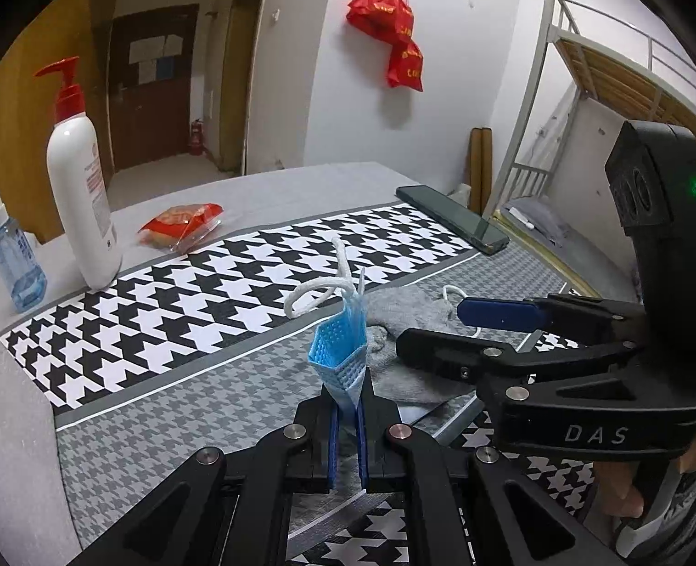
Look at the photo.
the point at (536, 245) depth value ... 1.112m
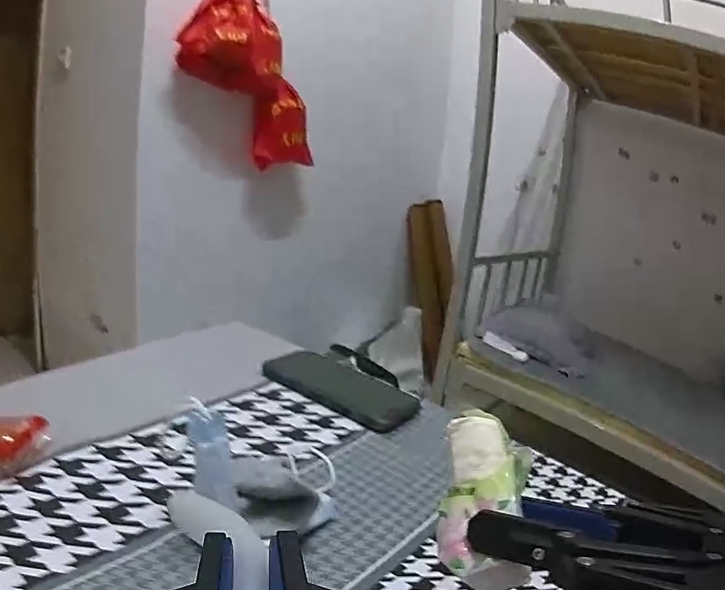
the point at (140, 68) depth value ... 1.221m
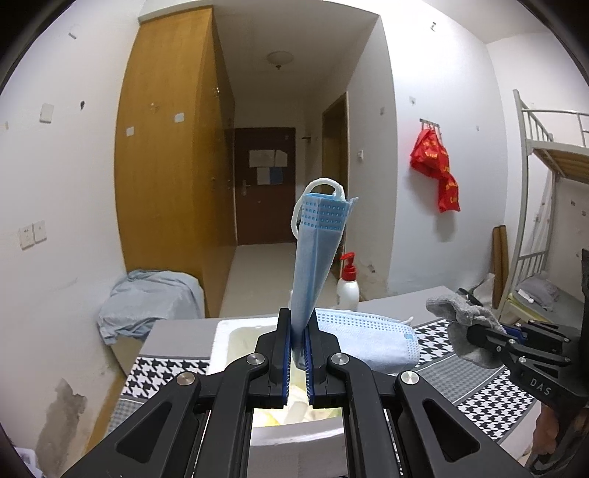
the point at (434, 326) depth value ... 0.488m
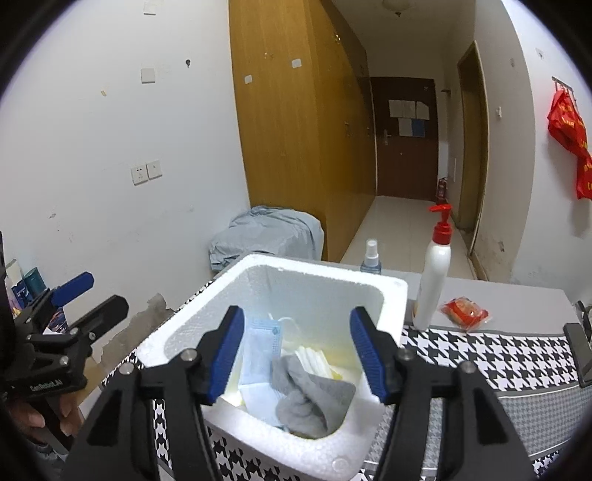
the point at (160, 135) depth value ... 0.894m
